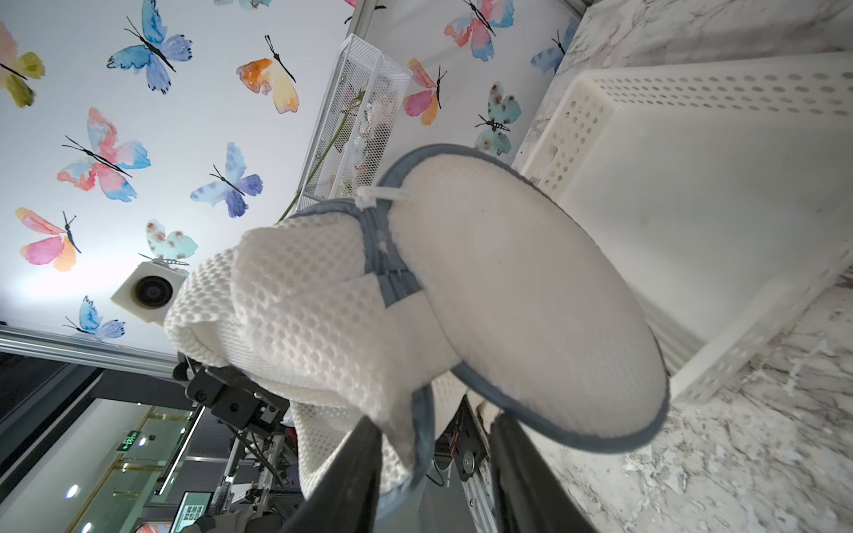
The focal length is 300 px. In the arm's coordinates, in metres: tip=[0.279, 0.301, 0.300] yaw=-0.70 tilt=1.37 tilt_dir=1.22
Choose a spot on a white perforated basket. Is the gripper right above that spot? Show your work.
White perforated basket: pixel (694, 161)
Spot straight below the gripper: (798, 495)
Error right in the picture ≈ 0.081 m (measured in the arm's xy plane; from this camera angle, the point appears left of the landing spot)
Error up in the picture ≈ 0.271 m
Picture right, in the arm's axes = (cos(yaw), sin(yaw)) = (cos(-0.70), sin(-0.70)) = (0.765, -0.644)
Picture up, in the arm's axes = (-sin(yaw), cos(yaw)) = (0.644, 0.765)
Move = error right × picture right + error up × picture up = 0.081 × (0.765, -0.644) + 0.271 × (0.644, 0.765) = (0.236, 0.155) m
New position = tip + move = (0.279, 0.301) + (0.236, 0.155) = (0.515, 0.456) m
Length of the move = √(0.236² + 0.155²) = 0.282 m
Lined up (within 0.02 m)? 0.282 ≥ 0.02, so no
